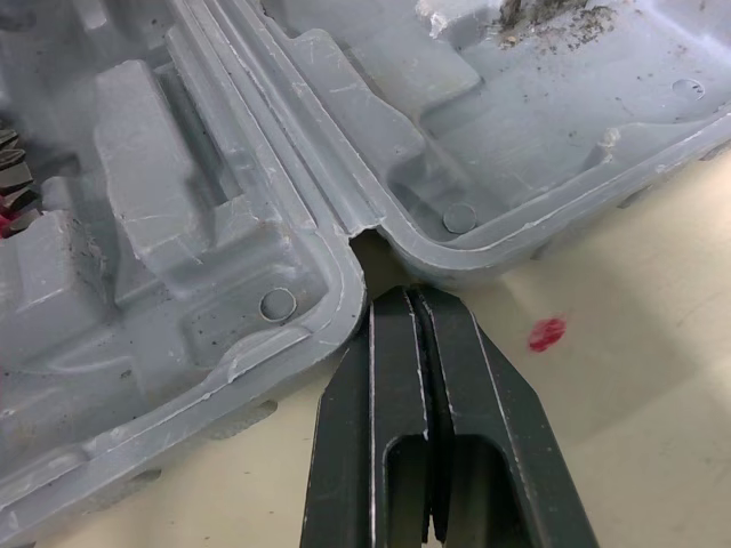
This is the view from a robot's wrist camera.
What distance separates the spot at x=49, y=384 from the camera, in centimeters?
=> 9.8 centimeters
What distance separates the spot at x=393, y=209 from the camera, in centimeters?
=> 8.6 centimeters
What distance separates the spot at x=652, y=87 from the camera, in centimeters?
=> 11.5 centimeters
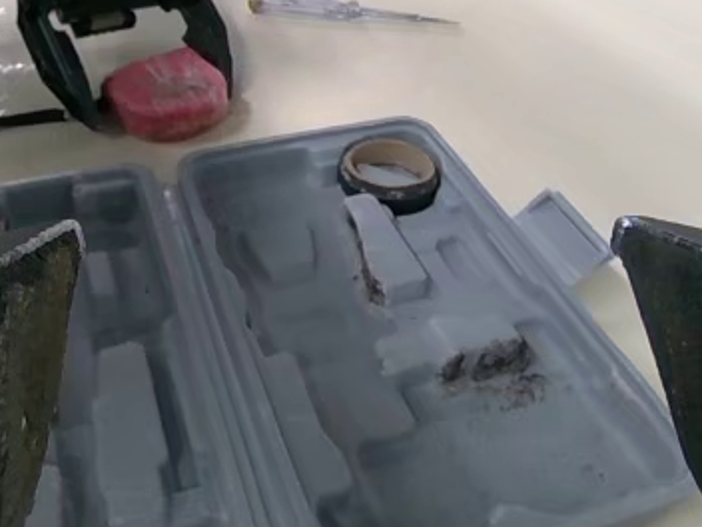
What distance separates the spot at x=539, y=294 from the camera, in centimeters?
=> 29.0 centimeters
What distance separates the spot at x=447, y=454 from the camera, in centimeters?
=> 24.9 centimeters
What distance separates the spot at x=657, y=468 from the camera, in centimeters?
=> 24.8 centimeters
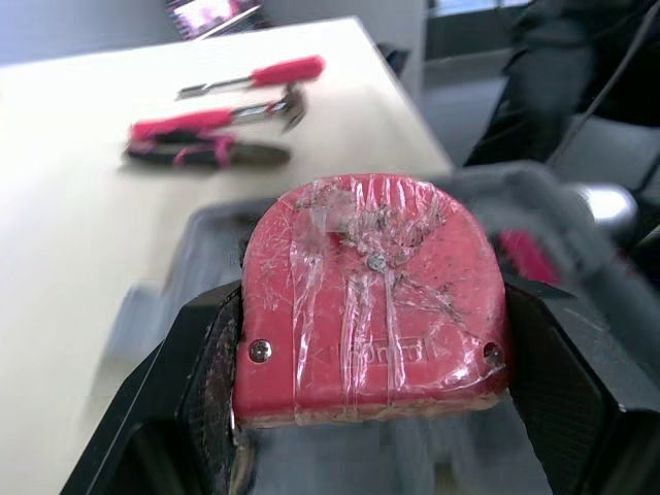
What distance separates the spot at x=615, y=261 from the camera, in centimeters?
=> 21.6 centimeters
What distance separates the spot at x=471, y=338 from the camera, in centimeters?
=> 8.3 centimeters
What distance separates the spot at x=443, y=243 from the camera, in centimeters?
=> 9.6 centimeters
